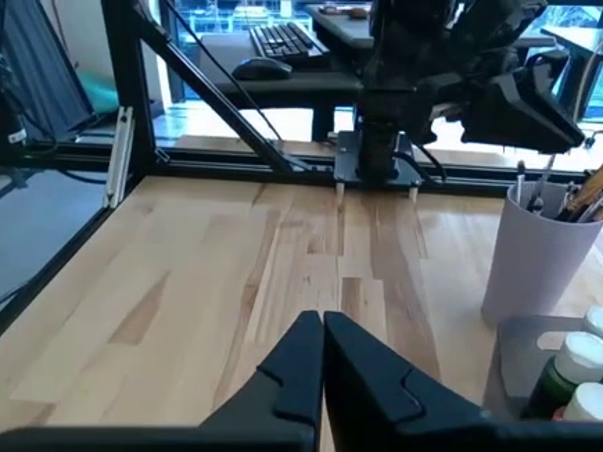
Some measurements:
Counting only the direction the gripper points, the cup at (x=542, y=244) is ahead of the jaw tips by 24.5 centimetres.
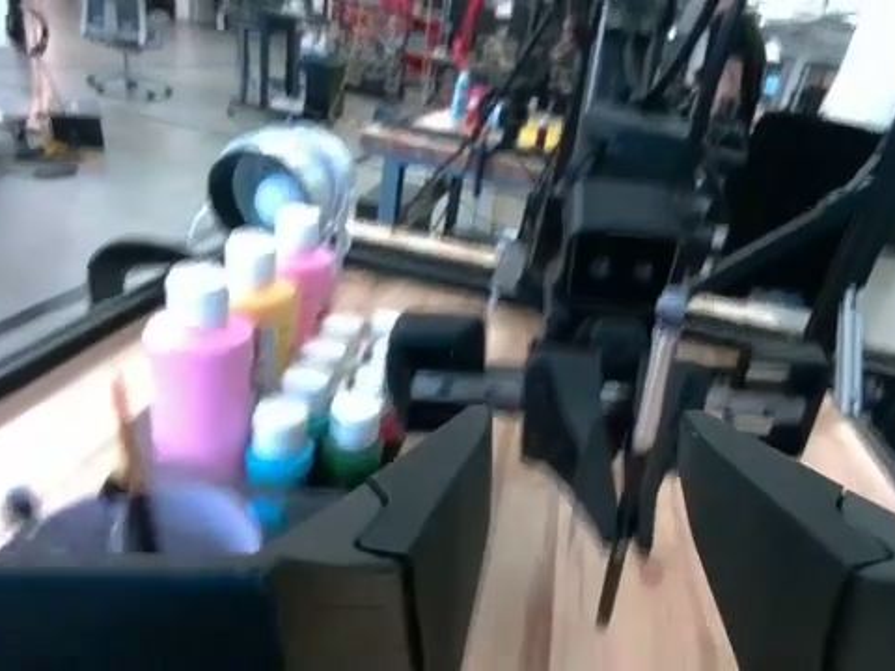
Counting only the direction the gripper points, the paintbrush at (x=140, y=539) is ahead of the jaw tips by 7.9 centimetres.
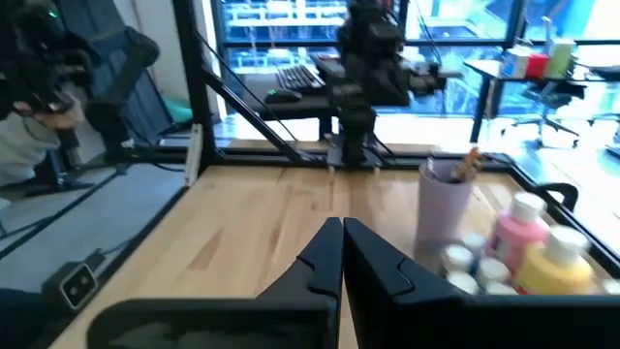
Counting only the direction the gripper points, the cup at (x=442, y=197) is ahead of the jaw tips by 30.4 centimetres.
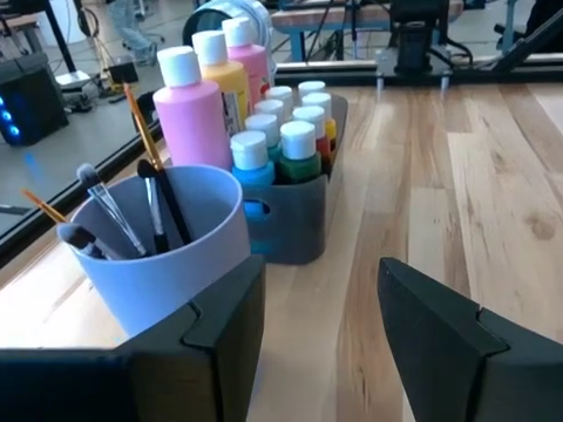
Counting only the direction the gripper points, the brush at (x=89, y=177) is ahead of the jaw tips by 6.3 centimetres.
